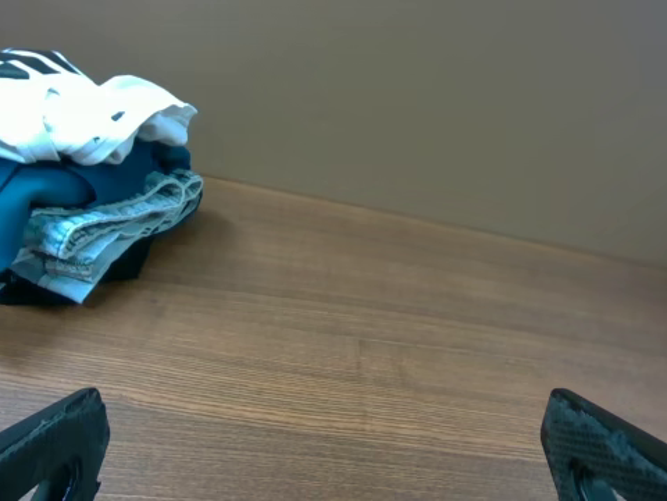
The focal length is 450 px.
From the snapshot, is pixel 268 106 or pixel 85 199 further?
pixel 268 106

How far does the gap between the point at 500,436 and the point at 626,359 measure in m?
0.22

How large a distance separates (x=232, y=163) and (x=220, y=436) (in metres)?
0.40

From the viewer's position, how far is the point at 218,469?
26.1 centimetres

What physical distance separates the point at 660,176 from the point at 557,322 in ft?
1.00

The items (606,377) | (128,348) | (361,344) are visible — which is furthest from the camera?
(606,377)

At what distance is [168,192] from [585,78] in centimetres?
50.9

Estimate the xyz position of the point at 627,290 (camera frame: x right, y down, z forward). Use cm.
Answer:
(39.5, 5.3, 60.6)

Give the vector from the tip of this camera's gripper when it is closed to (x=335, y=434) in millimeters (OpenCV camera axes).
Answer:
(3, 90, 207)

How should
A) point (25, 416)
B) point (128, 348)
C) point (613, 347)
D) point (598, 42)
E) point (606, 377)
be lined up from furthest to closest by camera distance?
1. point (598, 42)
2. point (613, 347)
3. point (606, 377)
4. point (128, 348)
5. point (25, 416)

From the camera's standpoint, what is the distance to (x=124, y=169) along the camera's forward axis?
357 millimetres

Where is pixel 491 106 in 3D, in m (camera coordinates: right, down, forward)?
(0.199, -0.182, 0.570)

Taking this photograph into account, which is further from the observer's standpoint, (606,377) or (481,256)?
(481,256)

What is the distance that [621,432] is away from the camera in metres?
0.07

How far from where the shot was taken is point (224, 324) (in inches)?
14.50

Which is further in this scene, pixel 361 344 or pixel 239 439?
pixel 361 344

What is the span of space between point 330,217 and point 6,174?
0.37 metres

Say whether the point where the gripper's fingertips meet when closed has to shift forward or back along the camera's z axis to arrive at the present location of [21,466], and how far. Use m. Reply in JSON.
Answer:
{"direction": "back", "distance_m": 0.026}

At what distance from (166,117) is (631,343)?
52.6 centimetres

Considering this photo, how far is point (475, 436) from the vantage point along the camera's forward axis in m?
0.33

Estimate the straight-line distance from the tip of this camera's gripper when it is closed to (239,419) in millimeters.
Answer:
221

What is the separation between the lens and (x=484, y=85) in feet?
1.83

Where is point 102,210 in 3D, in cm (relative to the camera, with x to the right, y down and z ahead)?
(-17.5, -3.0, 33.7)

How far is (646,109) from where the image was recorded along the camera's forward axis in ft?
1.89

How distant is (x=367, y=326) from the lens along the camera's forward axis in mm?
410

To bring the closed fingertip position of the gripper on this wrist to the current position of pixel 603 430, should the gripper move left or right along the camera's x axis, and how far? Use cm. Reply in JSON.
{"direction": "right", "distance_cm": 4.8}

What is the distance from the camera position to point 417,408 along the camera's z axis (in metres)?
0.34
